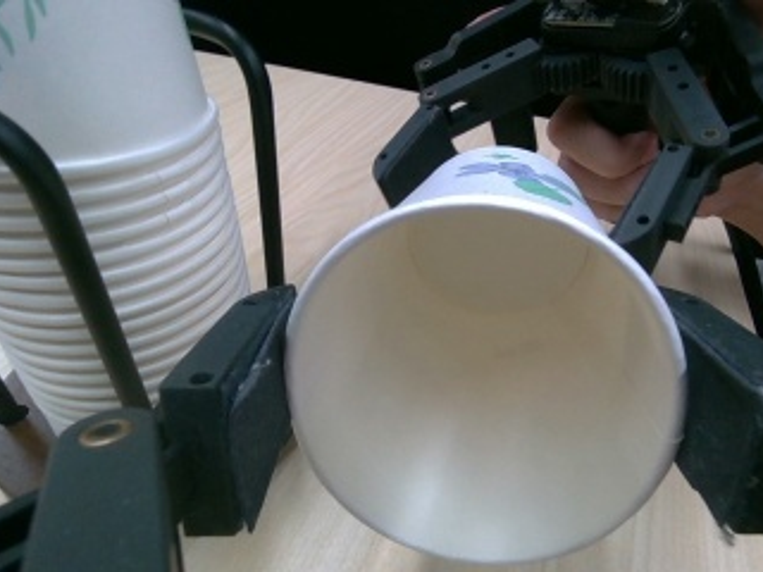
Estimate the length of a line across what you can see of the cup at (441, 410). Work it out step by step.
Actual size: about 6.0 cm
Opposite edges: (330, 490), (640, 268)
Size in pixels = sqrt((640 - 330)^2 + (490 - 268)^2) = 381 px
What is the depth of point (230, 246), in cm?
15.4
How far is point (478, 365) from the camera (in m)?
0.13
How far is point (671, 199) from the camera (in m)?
0.14
